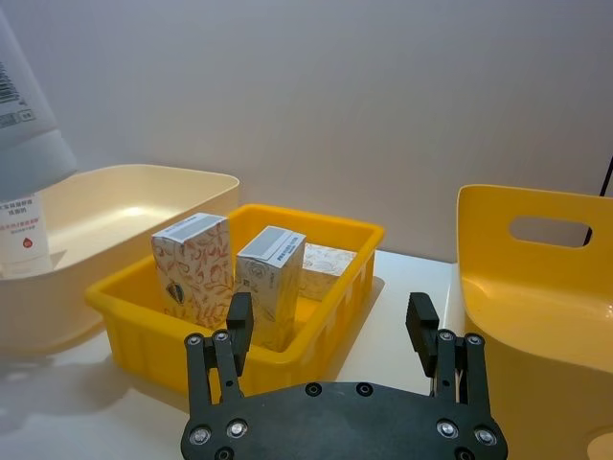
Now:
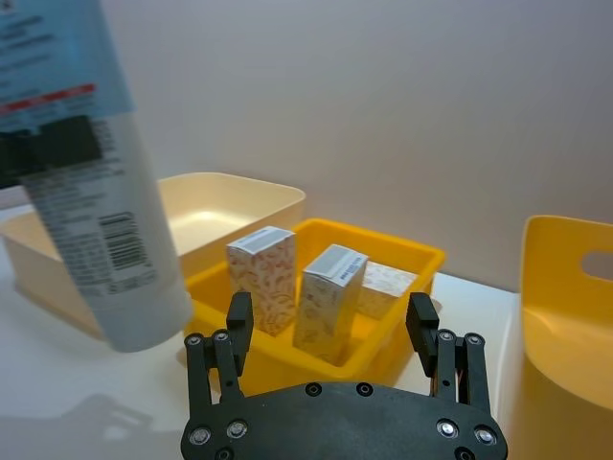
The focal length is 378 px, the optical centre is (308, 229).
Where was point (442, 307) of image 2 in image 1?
[385, 283]
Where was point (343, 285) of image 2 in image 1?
[280, 266]
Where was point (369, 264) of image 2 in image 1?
[309, 246]
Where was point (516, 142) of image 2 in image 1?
[444, 115]
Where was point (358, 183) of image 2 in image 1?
[293, 165]
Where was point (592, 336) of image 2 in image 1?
[522, 297]
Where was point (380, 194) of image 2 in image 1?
[316, 175]
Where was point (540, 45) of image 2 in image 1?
[460, 17]
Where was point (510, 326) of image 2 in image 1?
[450, 295]
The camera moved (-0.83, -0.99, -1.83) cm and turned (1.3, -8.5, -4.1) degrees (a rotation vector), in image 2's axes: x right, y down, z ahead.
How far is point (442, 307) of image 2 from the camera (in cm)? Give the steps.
In image 1: (385, 283)
Lens distortion: small
With the camera's turn undone = (385, 283) rotated by (-1.3, 8.5, 4.1) degrees = (441, 302)
Disparity in y = 302 - 307 = -5 px, too small to triangulate
Depth ≈ 44.4 cm
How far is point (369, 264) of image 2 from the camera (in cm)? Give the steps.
In image 1: (309, 246)
Lens distortion: small
With the camera's turn undone = (309, 246) rotated by (-1.3, 8.5, 4.1) degrees = (364, 257)
Disparity in y = 257 - 264 = -7 px, too small to triangulate
Depth ≈ 45.2 cm
